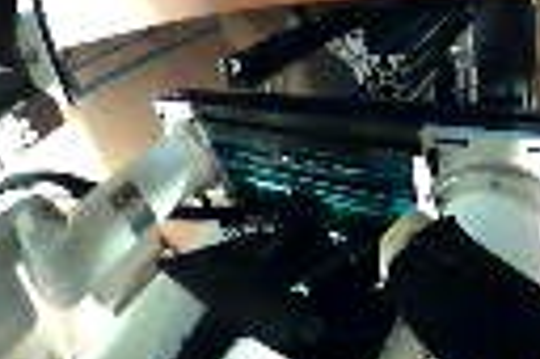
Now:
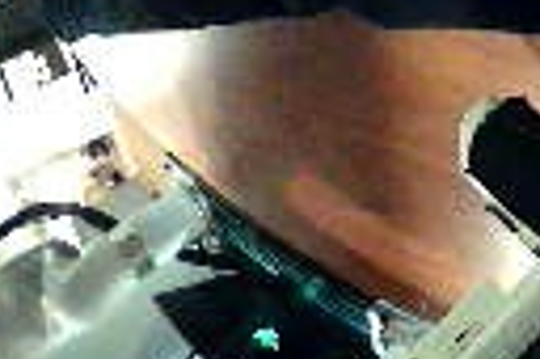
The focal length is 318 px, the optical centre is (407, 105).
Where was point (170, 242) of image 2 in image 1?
[171, 185]
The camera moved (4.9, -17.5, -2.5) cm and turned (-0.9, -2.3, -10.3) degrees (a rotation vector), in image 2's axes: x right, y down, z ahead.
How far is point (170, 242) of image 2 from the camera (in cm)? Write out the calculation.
In image 1: (171, 185)
Lens distortion: too large to triangulate
Estimated depth ≈ 41.5 cm
